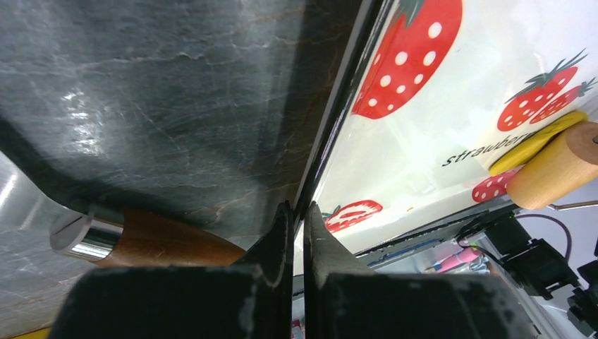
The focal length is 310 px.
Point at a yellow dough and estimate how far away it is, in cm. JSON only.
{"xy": [526, 150], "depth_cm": 25.2}
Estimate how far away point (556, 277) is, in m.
0.497
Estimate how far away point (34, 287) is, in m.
0.137
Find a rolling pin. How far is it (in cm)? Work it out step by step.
Position in the image: (561, 169)
Endpoints: (545, 146), (571, 190)
Size in pixels = √((571 − 545)² + (190 − 146)²) = 51 px
True size ≈ 4.3 cm
Depth = focal length × true size ÷ size in pixels = 310 × 4.3 ÷ 51 = 26.1 cm
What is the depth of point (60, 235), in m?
0.094
